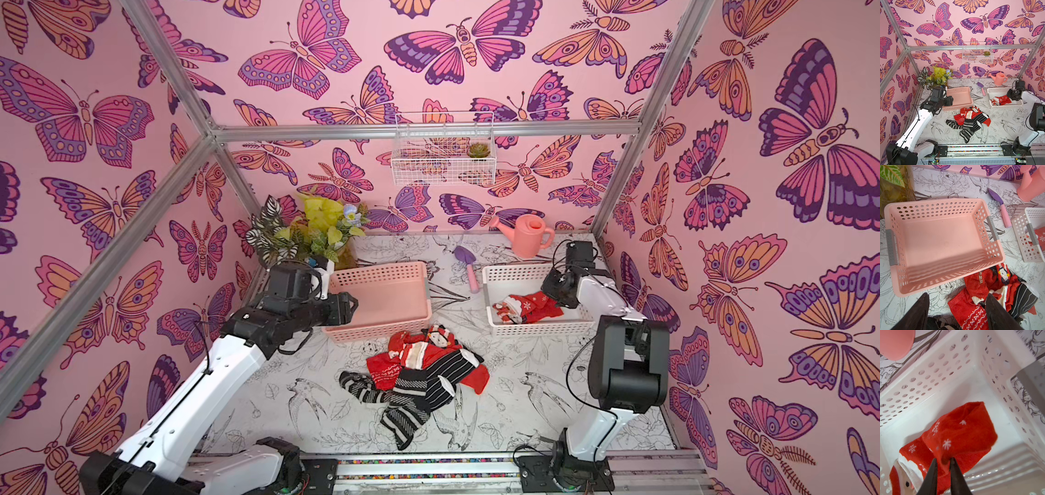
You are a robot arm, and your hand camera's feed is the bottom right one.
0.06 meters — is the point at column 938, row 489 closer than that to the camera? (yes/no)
no
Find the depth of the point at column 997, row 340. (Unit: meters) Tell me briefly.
Somewhere near 0.091 meters.
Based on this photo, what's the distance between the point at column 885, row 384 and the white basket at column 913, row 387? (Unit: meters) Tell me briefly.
The distance is about 0.136 meters.
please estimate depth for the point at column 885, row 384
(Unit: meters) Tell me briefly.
It's about 0.191 meters away.
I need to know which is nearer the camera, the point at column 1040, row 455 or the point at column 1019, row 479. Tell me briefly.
Closer: the point at column 1040, row 455
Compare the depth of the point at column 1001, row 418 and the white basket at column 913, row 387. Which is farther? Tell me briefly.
The point at column 1001, row 418 is deeper.
